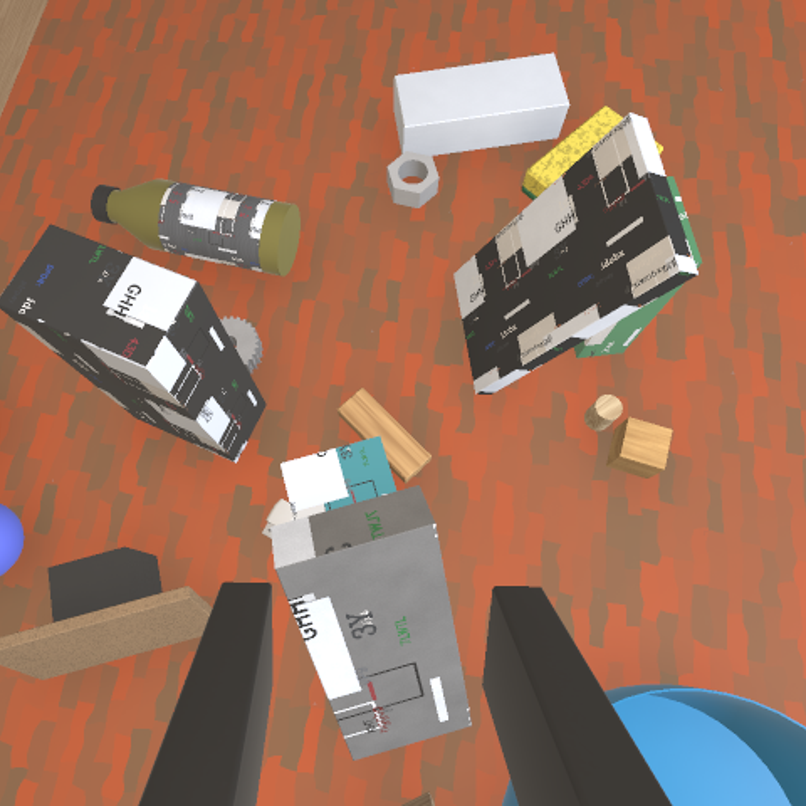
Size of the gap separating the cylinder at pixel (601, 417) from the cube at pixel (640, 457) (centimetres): 0.5 cm
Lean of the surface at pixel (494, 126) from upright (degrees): 0°
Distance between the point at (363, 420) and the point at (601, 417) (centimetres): 16.7 cm
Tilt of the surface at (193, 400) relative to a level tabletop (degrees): 90°
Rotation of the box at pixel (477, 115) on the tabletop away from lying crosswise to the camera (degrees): 8°
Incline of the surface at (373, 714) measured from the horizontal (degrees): 53°
